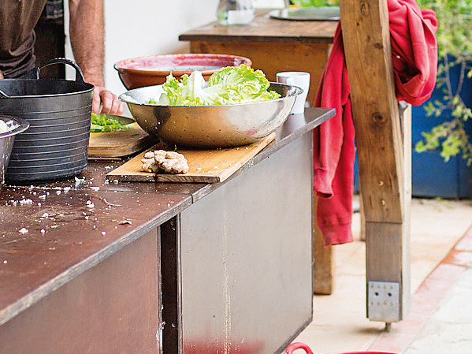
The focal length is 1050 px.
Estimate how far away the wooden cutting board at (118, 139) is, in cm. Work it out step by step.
Edges: (87, 156), (157, 140)
True size: about 19.6 cm
Apparent size = sqrt((157 - 87)^2 + (156 - 140)^2) = 72 px
Depth = focal length * true size / apparent size = 1050 * 19.6 / 72 = 285.8 cm
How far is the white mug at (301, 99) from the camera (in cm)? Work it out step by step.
Edges: (293, 71), (293, 114)
True size: about 14.3 cm
Apparent size = 114 - 71 = 43 px
Depth = focal length * true size / apparent size = 1050 * 14.3 / 43 = 349.2 cm
